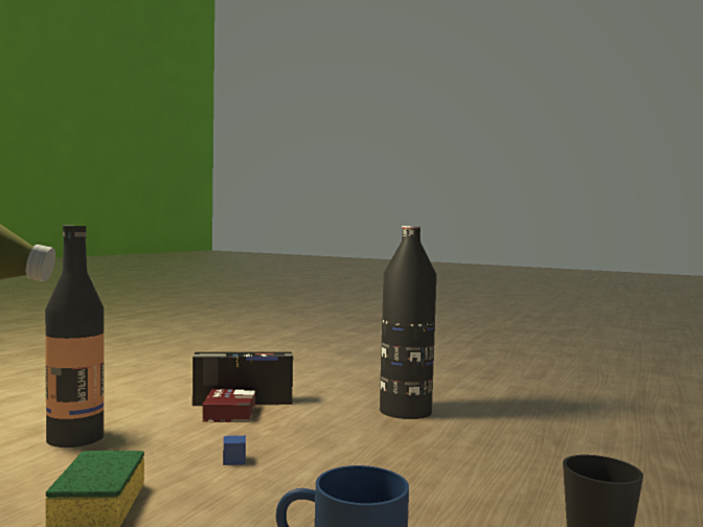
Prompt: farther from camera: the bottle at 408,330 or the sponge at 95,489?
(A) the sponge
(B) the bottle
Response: B

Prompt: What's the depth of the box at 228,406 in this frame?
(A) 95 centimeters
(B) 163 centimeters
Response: A

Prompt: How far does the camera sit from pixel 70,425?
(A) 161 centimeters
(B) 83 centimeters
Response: B

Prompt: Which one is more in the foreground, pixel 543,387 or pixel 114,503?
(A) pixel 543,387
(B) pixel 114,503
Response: B

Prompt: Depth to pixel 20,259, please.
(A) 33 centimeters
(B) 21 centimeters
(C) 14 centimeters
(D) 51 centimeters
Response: D

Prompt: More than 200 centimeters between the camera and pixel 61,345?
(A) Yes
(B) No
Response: B

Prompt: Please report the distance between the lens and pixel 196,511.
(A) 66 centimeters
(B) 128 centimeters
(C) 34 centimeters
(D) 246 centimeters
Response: A

